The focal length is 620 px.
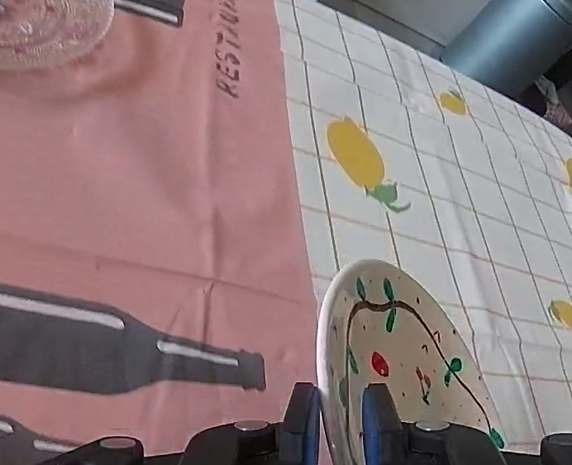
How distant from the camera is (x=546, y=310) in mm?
454

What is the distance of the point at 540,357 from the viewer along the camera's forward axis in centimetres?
41.6

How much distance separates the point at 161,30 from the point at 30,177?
16.5 centimetres

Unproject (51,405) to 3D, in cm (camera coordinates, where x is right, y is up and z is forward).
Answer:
(-9.4, -6.7, 22.6)

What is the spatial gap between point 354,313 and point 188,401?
0.375 ft

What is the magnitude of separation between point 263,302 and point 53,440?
133mm

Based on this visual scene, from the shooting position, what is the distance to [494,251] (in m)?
0.461

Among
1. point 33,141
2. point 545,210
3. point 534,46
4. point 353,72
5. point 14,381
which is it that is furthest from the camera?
point 534,46

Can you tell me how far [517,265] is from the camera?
46.9 centimetres

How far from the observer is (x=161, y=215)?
311 mm

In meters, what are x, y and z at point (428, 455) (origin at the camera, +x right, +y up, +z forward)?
(0.024, -0.039, 0.101)

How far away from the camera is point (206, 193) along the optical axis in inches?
13.29

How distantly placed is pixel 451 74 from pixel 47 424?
0.536 meters

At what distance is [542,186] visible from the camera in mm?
581

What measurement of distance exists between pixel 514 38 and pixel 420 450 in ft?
5.223

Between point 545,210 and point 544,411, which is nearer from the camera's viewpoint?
point 544,411

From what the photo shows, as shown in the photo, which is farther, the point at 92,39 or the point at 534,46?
the point at 534,46

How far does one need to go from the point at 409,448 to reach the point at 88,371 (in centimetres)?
17.5

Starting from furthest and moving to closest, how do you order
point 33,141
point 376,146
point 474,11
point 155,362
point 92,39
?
1. point 474,11
2. point 376,146
3. point 92,39
4. point 33,141
5. point 155,362

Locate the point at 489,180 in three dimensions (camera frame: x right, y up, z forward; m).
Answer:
(0.179, 0.047, 0.524)

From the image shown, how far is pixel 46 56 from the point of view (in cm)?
33.0

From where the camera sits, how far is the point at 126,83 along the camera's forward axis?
35.3cm

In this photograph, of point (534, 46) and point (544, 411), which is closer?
point (544, 411)
